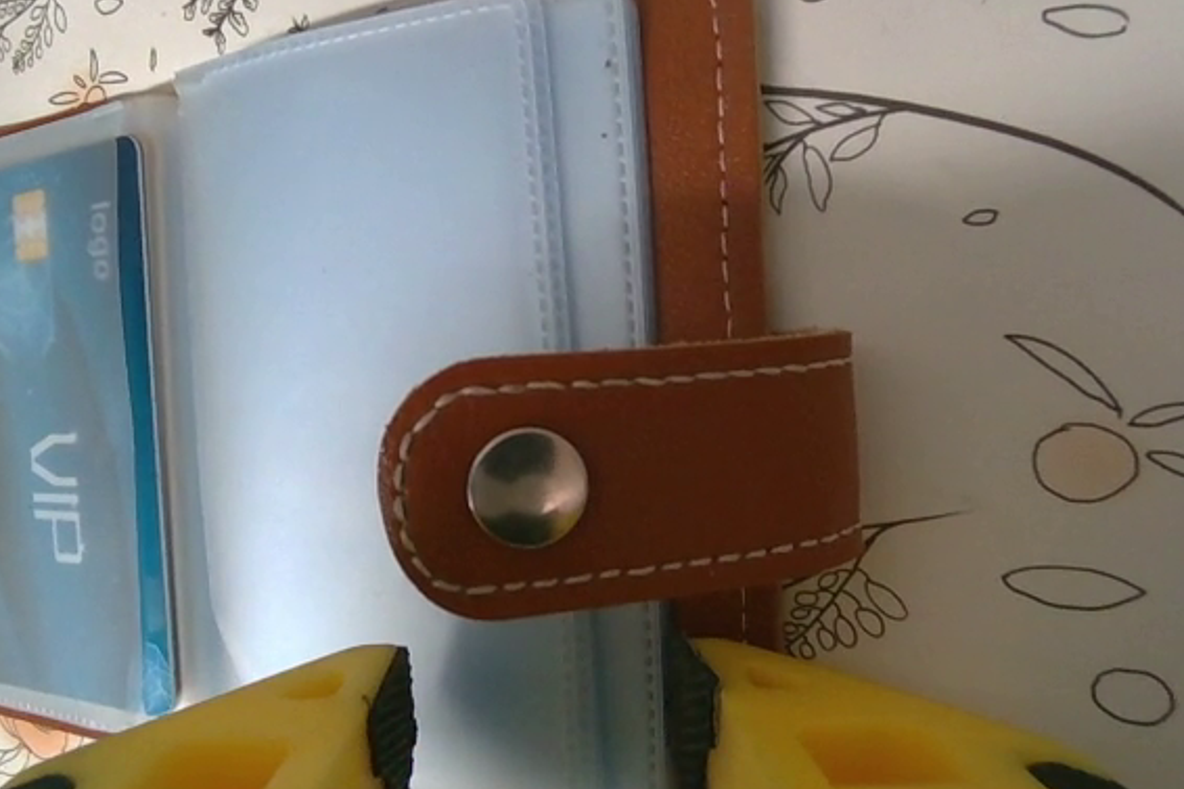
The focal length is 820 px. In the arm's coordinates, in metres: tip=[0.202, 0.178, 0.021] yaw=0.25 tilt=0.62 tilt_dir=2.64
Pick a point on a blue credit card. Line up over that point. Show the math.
Blue credit card: at (51, 467)
Going straight down, the gripper lands at: (544, 678)
Error right in the picture ≈ -0.085 m
Error up in the picture ≈ 0.021 m
Picture right, in the arm's axes = (cos(yaw), sin(yaw)) = (cos(0.25), sin(0.25)) = (0.969, 0.247)
Picture up, in the arm's axes = (-sin(yaw), cos(yaw)) = (-0.247, 0.969)
Move = error right × picture right + error up × picture up = -0.085 × (0.969, 0.247) + 0.021 × (-0.247, 0.969) = (-0.088, -0.001) m
Goal = tip + move = (0.202, 0.178) + (-0.088, -0.001) = (0.114, 0.177) m
Distance to move = √((-0.088)² + (-0.001)²) = 0.088 m
Lined up before moving (within 0.02 m)? 0.088 ≥ 0.02, so no
